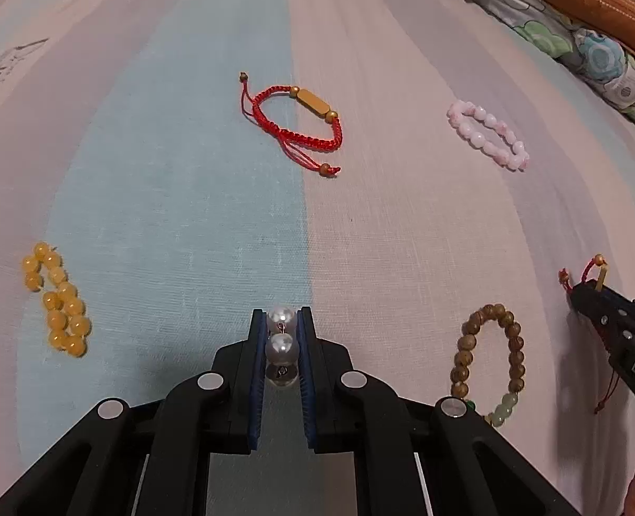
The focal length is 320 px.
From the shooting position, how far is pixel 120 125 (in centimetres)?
17.4

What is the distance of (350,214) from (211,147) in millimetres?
90

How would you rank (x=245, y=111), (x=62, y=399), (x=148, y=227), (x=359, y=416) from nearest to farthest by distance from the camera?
(x=359, y=416) → (x=62, y=399) → (x=148, y=227) → (x=245, y=111)

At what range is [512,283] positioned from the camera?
170mm

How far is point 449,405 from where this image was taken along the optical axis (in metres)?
0.070

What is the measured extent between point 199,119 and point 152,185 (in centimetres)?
5.9

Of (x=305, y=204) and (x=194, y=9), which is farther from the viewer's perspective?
(x=194, y=9)

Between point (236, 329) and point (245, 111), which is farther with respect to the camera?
point (245, 111)

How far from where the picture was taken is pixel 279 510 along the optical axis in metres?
0.104

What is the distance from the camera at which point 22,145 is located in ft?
0.506

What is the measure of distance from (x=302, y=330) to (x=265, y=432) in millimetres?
51

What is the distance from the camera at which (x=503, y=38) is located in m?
0.427

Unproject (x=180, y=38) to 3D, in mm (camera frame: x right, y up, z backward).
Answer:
(-126, 213, -239)

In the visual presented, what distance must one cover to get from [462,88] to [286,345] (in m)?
0.299

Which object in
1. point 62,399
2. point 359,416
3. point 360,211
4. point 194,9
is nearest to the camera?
point 359,416

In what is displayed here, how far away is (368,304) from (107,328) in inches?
4.79

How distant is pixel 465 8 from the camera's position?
1.537 ft

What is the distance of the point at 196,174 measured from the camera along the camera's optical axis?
0.165m

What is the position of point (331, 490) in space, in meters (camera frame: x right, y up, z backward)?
(0.009, -0.098, -0.110)

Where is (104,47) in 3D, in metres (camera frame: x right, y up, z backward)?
(-0.212, 0.216, -0.223)

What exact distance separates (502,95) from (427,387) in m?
0.325

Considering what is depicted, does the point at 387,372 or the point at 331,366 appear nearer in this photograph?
the point at 331,366

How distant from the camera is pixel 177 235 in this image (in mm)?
147
